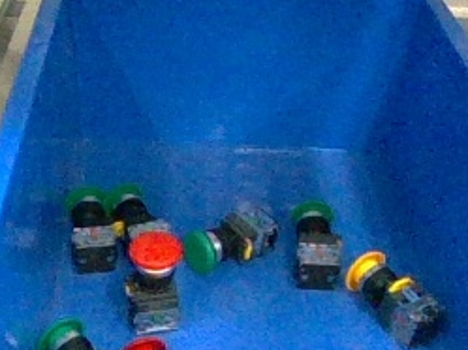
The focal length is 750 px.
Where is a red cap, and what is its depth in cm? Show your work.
Position in the image: (155, 251)
Edge pixels: (128, 252), (183, 252)
Size in pixels = 183 − 128 = 55 px
True size ≈ 4.1 cm
Distance = focal length × true size ÷ size in pixels = 750 × 4.1 ÷ 55 = 55.9 cm
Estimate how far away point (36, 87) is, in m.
0.537
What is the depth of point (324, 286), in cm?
62.4
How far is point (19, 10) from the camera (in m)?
1.082
